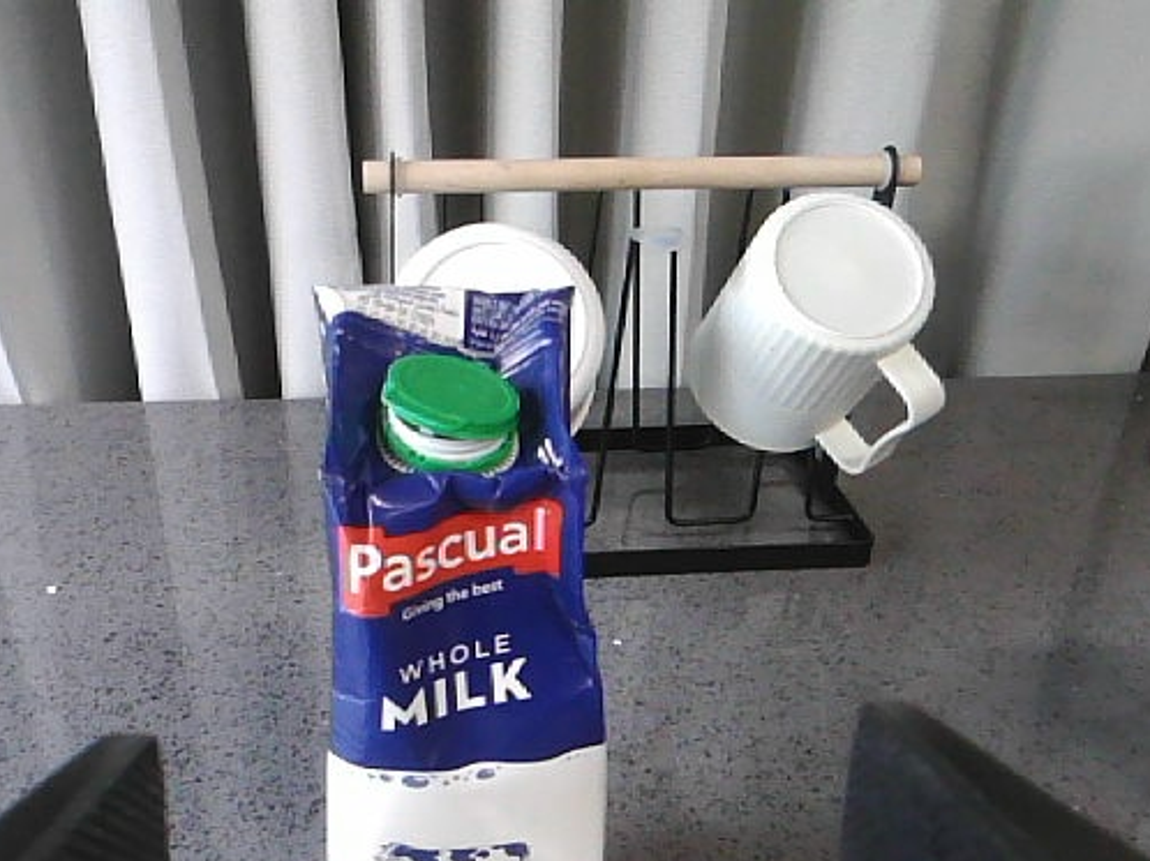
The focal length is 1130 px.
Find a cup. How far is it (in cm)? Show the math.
Position in the image: (818, 312)
Edge pixels: (768, 449), (908, 226)
Apparent span = sqrt((908 - 768)**2 + (449 - 226)**2) = 263 px
True span ~ 11.2 cm
Depth = focal length * true span / apparent span = 1130 * 11.2 / 263 = 48.1 cm
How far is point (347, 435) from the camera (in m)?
0.244
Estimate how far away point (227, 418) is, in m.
0.658
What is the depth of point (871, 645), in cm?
48.1
